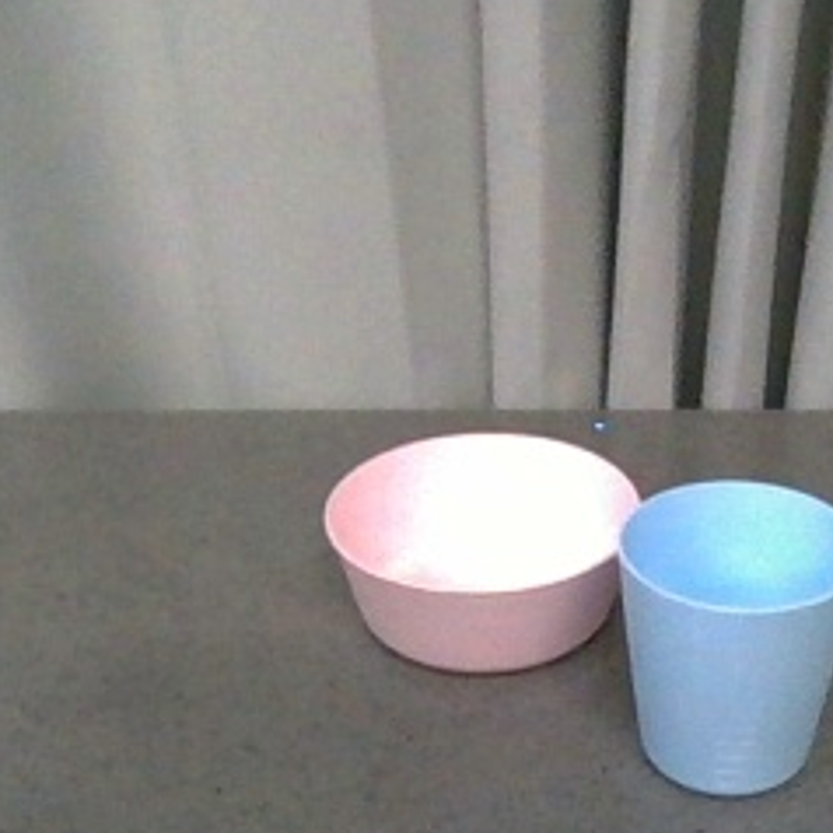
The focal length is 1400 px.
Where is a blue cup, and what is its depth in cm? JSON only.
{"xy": [740, 572], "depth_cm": 47.8}
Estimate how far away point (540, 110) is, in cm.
61.1
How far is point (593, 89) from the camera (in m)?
0.619
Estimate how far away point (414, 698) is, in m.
0.513
